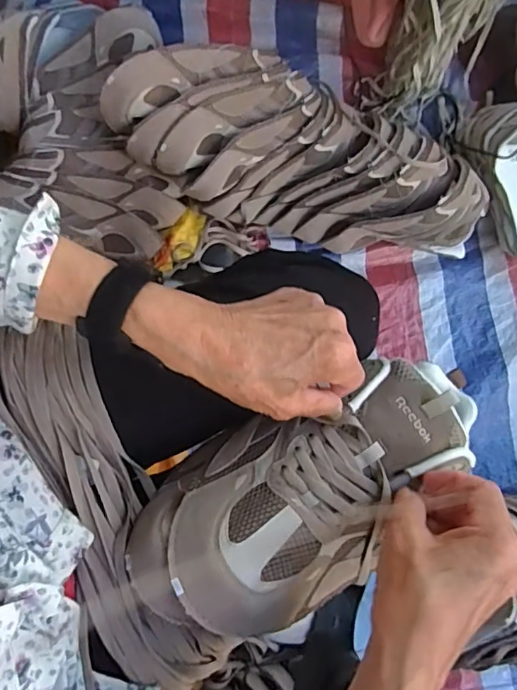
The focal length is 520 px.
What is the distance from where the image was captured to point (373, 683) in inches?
10.27

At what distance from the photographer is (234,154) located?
2.325 ft

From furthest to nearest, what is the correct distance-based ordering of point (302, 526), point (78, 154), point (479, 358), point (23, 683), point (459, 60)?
point (459, 60) → point (479, 358) → point (78, 154) → point (302, 526) → point (23, 683)

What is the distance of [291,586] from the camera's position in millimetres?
344

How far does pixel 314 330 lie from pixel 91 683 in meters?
0.28

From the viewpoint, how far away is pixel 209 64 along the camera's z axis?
669mm

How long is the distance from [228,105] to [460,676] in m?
0.87

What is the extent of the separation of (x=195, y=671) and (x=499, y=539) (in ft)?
0.75

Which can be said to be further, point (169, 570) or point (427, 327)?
point (427, 327)

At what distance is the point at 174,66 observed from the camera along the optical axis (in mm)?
650

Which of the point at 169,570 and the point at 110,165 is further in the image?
the point at 110,165

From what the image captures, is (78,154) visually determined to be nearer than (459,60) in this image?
Yes

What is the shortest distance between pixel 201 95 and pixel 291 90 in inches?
5.01

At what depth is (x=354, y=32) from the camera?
90.0 cm

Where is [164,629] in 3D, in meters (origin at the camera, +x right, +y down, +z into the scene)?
(-0.063, 0.192, 0.353)

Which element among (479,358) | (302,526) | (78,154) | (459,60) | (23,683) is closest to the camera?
(23,683)

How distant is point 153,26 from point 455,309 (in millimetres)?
647

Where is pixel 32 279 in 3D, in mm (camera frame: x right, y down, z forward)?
(-125, -36, 289)

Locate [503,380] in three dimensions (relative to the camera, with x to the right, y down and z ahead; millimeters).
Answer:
(396, 58, 845)

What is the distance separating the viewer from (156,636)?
1.156ft

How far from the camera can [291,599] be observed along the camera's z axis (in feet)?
1.14

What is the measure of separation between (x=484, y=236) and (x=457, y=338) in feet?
0.62

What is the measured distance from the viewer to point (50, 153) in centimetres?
69.7
